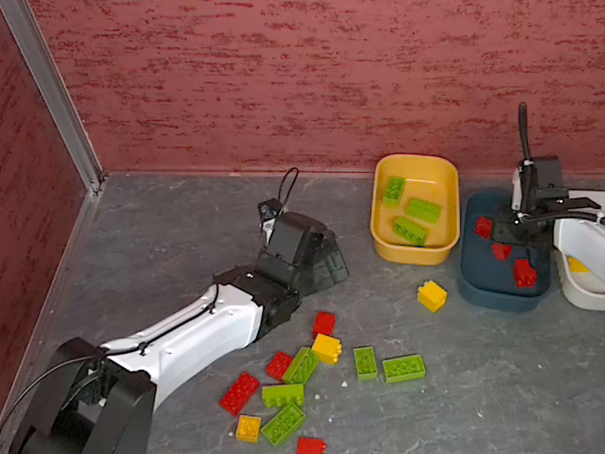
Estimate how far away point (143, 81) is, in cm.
109.2
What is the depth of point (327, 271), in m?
0.831
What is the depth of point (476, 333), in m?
1.008
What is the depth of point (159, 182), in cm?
122.9
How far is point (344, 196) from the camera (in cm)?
121.3
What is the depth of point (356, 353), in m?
0.950
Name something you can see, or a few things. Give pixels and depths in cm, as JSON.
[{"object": "small green lego brick", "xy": [366, 361], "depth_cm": 94.7}, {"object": "small orange lego brick", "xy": [248, 429], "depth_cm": 88.3}]
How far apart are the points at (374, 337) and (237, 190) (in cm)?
44.5
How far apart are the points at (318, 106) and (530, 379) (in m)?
0.625
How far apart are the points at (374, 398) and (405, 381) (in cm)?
5.9
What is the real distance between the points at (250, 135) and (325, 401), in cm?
56.7
